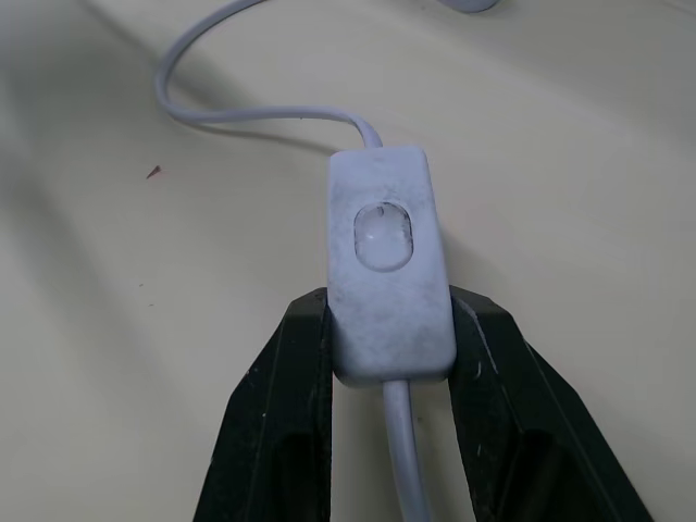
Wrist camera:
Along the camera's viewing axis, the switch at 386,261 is 8.7 cm out.
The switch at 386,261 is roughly 1.2 cm across.
